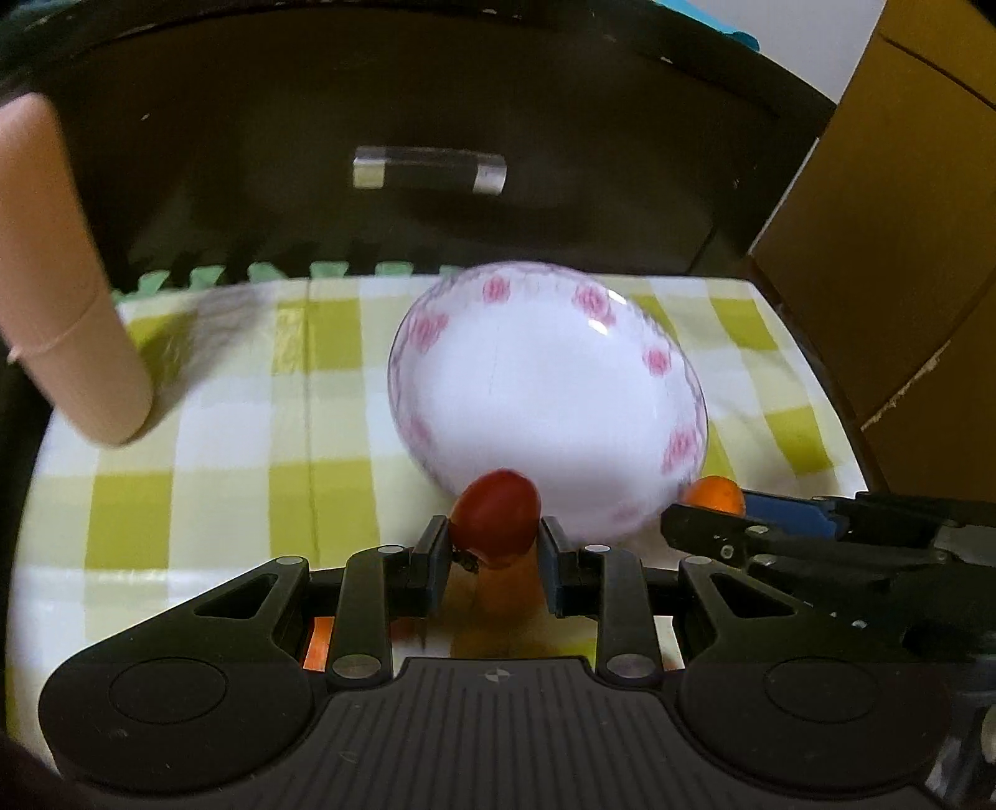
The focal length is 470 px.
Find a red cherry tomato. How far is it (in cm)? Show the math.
Location: (496, 516)
Edges: (474, 554), (523, 477)
Span in pixels = √((523 − 474)² + (554 − 477)²) = 91 px
Real span ≈ 2.9 cm
Depth = focal length × real span / span in pixels = 470 × 2.9 / 91 = 15.0 cm
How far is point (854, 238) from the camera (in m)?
0.581
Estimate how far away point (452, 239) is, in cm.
29.9
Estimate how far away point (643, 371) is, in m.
0.285
